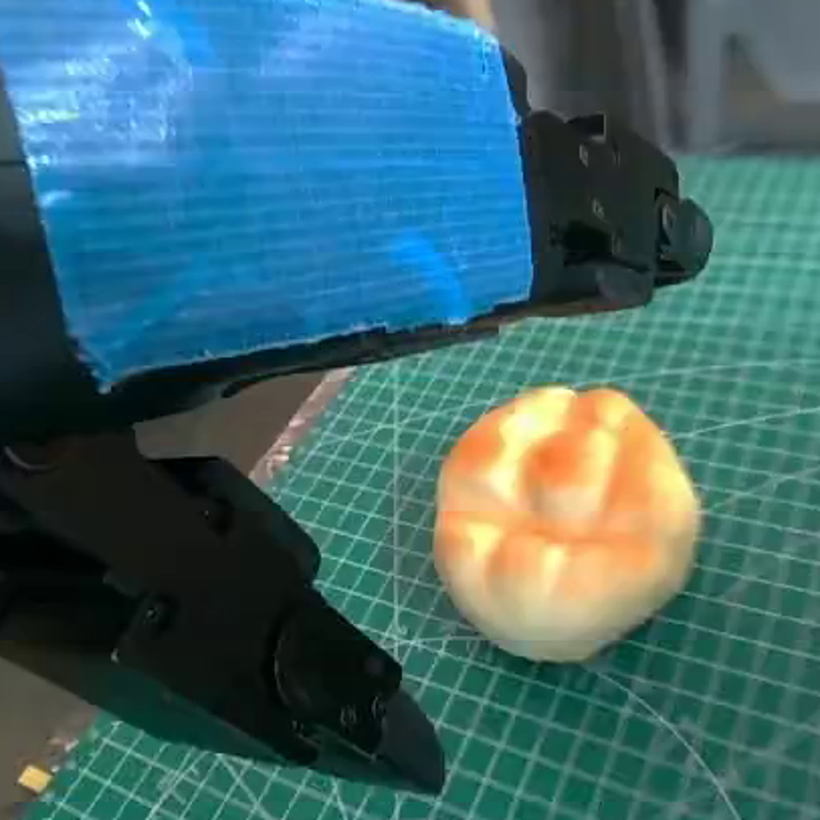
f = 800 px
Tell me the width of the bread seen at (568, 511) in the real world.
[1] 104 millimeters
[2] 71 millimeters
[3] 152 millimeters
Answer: [2]
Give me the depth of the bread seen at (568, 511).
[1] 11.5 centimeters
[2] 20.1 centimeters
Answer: [2]
